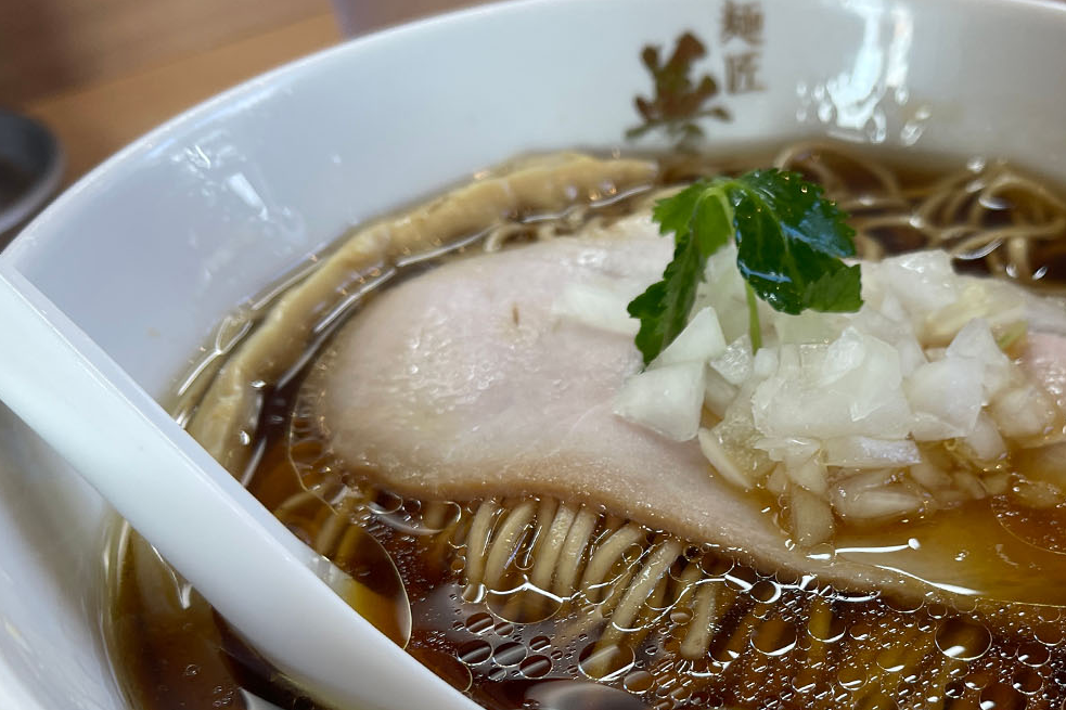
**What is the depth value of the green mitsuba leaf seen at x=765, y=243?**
21.1 centimeters

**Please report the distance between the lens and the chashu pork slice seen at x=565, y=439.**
21.7 centimeters

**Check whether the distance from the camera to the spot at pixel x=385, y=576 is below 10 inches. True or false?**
true

